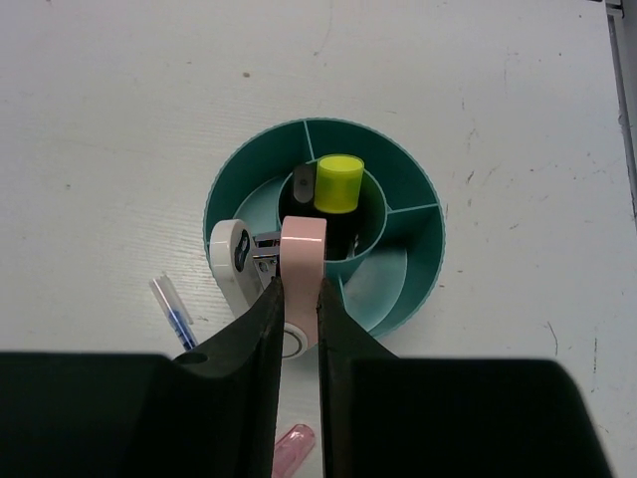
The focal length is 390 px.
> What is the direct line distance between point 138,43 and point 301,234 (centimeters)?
Best guess: 34.6 centimetres.
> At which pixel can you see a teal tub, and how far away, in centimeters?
407,188, 27.5 centimetres
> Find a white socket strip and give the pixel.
I don't see a white socket strip.
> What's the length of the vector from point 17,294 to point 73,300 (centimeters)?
Looks like 4.2 centimetres.
